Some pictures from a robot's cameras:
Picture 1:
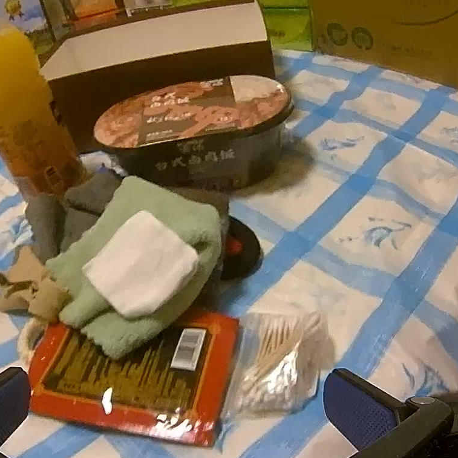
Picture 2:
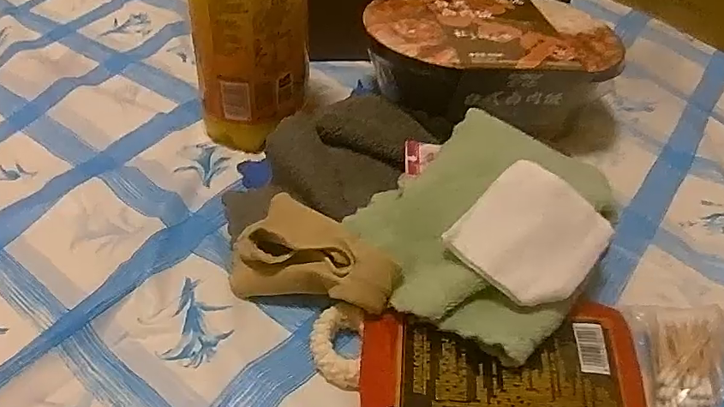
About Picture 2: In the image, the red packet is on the right.
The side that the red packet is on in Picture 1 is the left.
